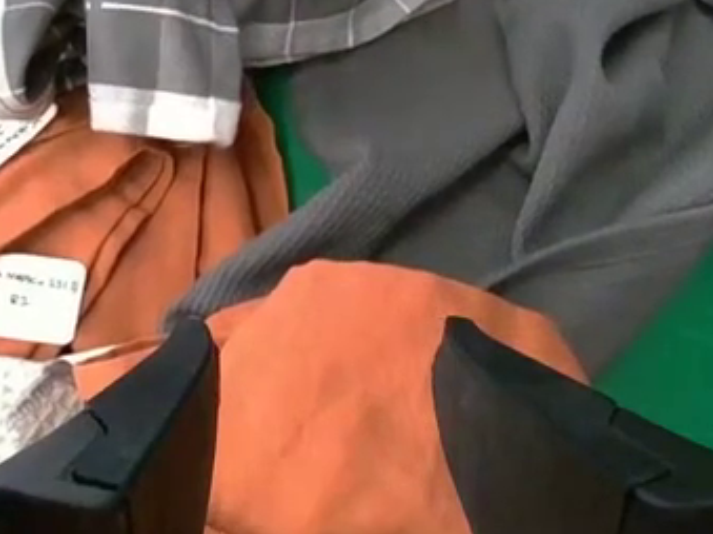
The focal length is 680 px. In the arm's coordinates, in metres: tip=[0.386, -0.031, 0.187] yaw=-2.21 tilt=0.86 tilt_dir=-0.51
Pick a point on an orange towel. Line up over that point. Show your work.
Orange towel: at (360, 402)
Spot straight below the gripper: (345, 461)
Gap right in the picture ≈ 0.006 m
Gap up in the picture ≈ 0.014 m
Picture right, in the arm's axes = (cos(yaw), sin(yaw)) = (cos(-2.21), sin(-2.21)) = (-0.597, -0.803)
Picture up, in the arm's axes = (-sin(yaw), cos(yaw)) = (0.803, -0.597)
Move = gap right · picture right + gap up · picture up = 0.006 · (-0.597, -0.803) + 0.014 · (0.803, -0.597) = (0.008, -0.013) m
Target = tip + move = (0.386, -0.031) + (0.008, -0.013) = (0.394, -0.044) m
Length of the move = √(0.008² + (-0.013)²) = 0.015 m
Lined up already (within 0.02 m)? 0.015 < 0.02, so yes
